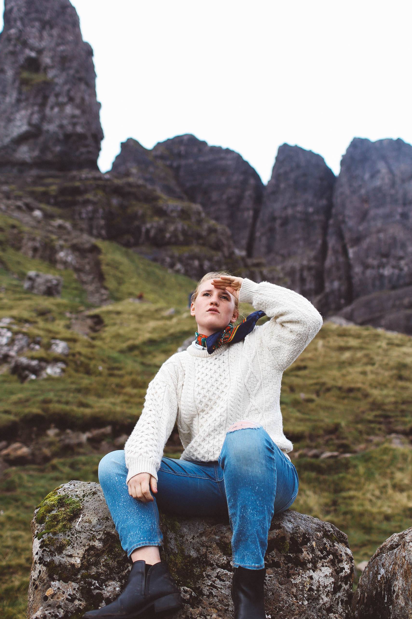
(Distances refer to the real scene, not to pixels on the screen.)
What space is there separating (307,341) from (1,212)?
160ft

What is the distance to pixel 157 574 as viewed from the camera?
7.79ft

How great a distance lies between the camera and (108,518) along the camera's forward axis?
2.92 m

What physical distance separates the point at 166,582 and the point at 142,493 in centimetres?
49

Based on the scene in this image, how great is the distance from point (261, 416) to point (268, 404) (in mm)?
114

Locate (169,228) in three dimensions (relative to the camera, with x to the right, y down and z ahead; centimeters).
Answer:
(-508, -1145, 6029)

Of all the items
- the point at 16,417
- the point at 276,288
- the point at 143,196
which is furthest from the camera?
the point at 143,196

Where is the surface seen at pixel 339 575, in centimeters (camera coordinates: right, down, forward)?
(90, 178, 279)

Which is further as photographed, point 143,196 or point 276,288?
point 143,196

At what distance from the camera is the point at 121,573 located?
2.60 metres

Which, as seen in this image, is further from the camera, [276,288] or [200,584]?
[276,288]

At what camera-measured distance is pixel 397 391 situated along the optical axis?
15.9m

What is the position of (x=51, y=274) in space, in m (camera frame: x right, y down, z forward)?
(-12.63, -2.84, 35.20)

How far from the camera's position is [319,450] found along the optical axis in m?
10.4

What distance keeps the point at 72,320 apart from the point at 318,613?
21815 millimetres

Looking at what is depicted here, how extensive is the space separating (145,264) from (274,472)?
48235mm

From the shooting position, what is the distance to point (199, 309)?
142 inches

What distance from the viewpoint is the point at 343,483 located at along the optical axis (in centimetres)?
878

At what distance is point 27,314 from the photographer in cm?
1924

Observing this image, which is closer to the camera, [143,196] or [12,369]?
[12,369]

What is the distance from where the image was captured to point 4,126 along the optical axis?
240 feet

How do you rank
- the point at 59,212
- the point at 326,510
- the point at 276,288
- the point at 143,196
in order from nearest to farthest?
the point at 276,288 → the point at 326,510 → the point at 59,212 → the point at 143,196

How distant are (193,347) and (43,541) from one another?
1.69m
